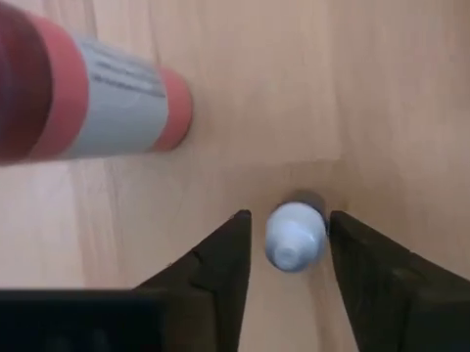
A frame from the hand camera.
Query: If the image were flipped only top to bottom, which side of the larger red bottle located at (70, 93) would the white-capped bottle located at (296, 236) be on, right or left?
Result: right
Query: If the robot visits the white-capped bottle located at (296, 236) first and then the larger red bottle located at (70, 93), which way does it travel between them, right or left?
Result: left
